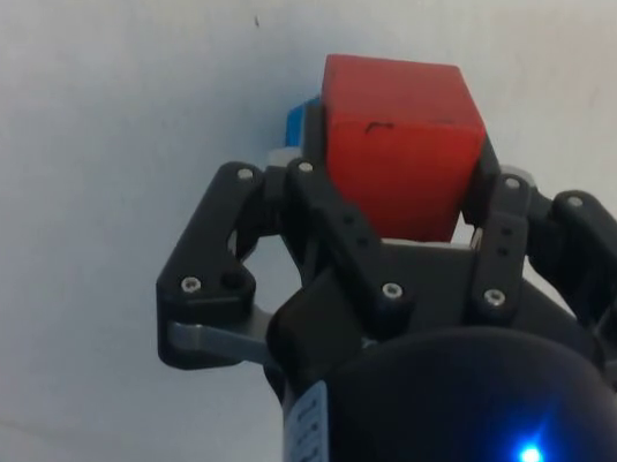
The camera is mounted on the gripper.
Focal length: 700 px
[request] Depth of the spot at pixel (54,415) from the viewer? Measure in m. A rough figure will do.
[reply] 0.55 m.
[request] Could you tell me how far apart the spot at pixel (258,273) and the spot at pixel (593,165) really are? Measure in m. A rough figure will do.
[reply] 0.22 m.
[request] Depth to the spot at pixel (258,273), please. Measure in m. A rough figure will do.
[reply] 0.47 m.
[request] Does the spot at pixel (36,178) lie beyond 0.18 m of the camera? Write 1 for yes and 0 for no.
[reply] 1
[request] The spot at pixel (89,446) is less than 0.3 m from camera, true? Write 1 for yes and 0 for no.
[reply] 0
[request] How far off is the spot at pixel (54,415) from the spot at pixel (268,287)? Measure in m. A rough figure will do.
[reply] 0.22 m.
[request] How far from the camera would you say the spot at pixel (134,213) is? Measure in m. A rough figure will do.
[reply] 0.44 m.
